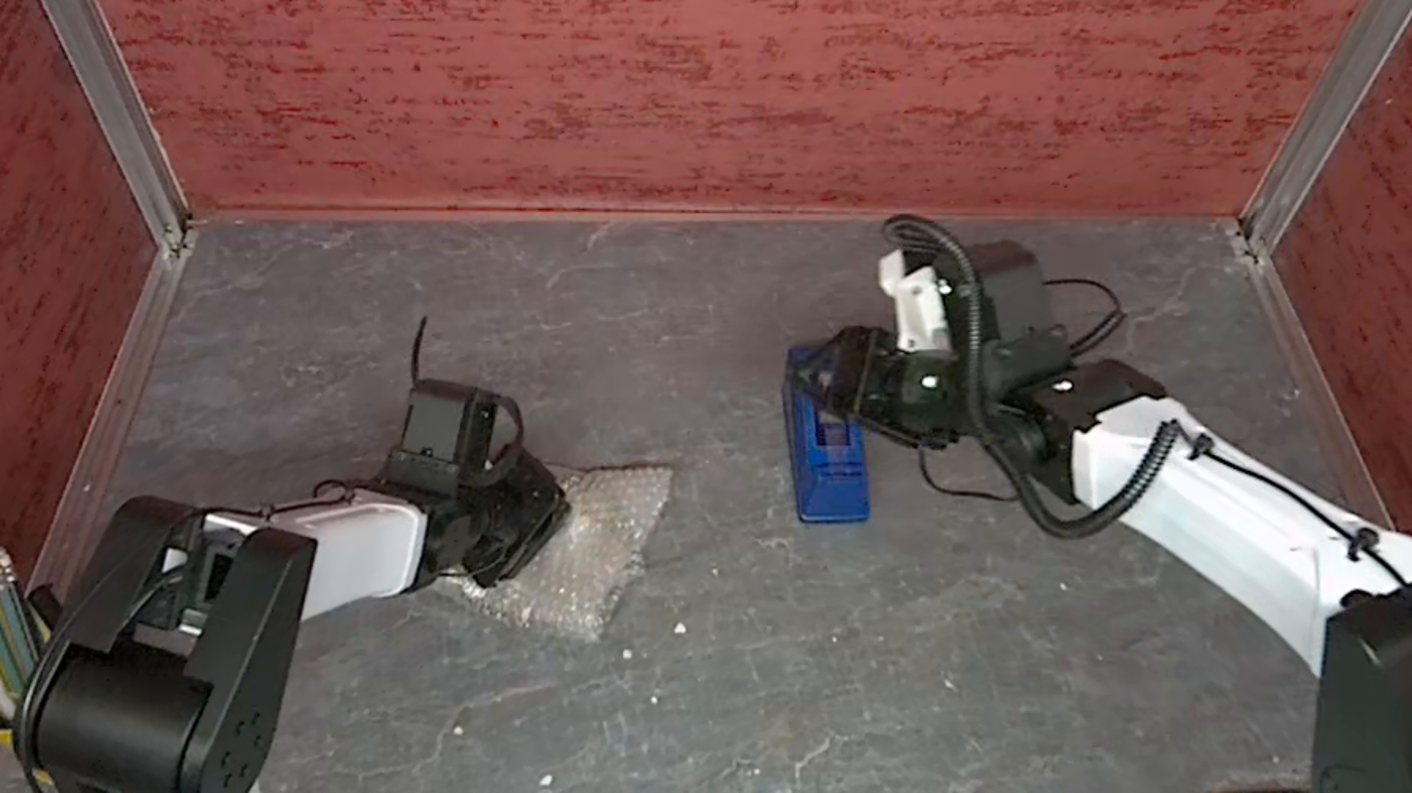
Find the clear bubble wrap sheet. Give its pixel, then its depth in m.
(573, 583), 0.913 m
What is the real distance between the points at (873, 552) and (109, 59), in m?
0.85
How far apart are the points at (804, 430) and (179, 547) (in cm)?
57.7
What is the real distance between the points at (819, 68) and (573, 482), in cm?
46.4
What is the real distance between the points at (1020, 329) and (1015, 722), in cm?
36.6
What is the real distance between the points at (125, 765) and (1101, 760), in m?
0.70
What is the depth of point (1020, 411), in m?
0.67
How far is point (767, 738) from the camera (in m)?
0.89
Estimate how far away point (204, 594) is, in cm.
54.8
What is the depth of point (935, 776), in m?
0.87
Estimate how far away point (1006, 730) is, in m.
0.89
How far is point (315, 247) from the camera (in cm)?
121.2
